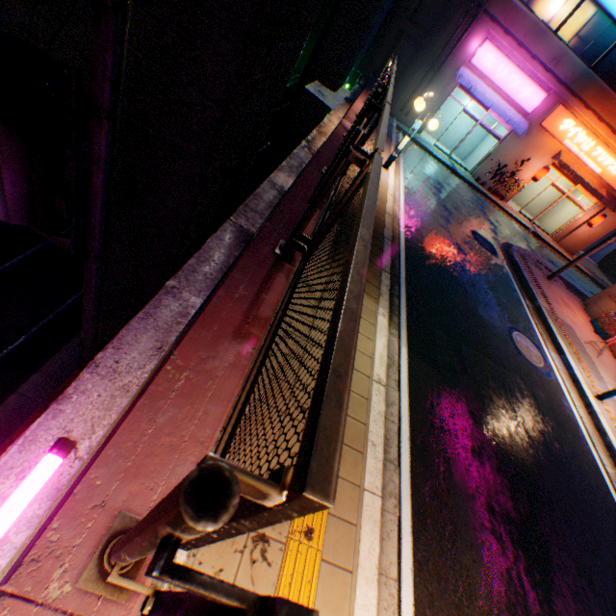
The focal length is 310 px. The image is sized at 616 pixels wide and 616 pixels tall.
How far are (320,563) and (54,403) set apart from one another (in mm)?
2392

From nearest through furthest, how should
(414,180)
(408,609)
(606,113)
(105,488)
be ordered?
(105,488) < (408,609) < (414,180) < (606,113)

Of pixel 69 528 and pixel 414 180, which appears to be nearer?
pixel 69 528

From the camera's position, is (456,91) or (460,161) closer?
(456,91)

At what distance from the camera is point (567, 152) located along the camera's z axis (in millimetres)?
18484

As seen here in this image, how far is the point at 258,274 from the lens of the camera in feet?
9.02

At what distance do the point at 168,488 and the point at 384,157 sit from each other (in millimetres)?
12685

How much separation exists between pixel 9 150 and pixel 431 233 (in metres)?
9.73

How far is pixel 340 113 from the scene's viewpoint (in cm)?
1132

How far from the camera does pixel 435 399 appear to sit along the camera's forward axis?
4938 mm

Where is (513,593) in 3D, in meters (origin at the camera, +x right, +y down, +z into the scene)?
(2.37, 3.30, 3.56)

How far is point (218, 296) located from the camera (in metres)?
2.37

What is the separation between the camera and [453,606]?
3.12 metres

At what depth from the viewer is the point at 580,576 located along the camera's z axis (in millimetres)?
4250

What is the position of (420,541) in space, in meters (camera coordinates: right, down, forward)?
(1.22, 2.54, 3.36)

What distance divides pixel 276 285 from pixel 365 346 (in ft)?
7.19

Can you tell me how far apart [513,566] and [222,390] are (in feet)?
14.6

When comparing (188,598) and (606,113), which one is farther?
(606,113)

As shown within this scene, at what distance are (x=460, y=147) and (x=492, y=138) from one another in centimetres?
210

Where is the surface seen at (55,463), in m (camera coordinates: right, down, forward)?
(-1.25, 0.77, 1.53)

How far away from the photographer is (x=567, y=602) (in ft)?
12.7

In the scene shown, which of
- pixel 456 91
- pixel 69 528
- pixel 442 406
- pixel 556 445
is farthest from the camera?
pixel 456 91

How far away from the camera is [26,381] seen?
7.98 metres
